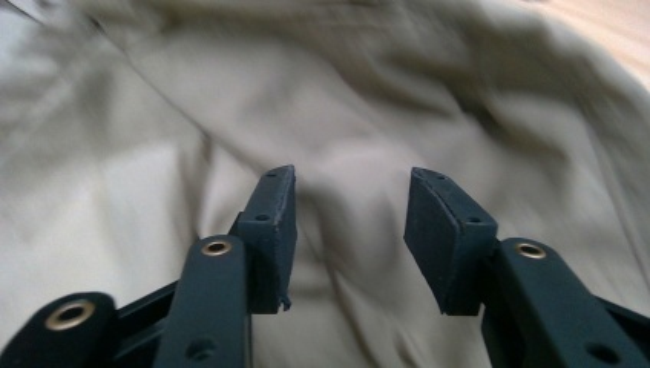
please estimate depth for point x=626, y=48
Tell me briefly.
Measured from the camera, point x=626, y=48 is 24.4 cm away.
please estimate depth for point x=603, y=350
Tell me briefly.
Measured from the camera, point x=603, y=350 is 4.7 cm away.
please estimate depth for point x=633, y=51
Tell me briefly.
Measured from the camera, point x=633, y=51 is 24.3 cm away.
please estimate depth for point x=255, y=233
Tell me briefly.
Measured from the camera, point x=255, y=233 is 7.3 cm away.
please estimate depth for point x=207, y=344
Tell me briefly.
Measured from the camera, point x=207, y=344 is 4.6 cm away.
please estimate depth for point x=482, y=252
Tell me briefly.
Measured from the camera, point x=482, y=252 is 7.4 cm away.
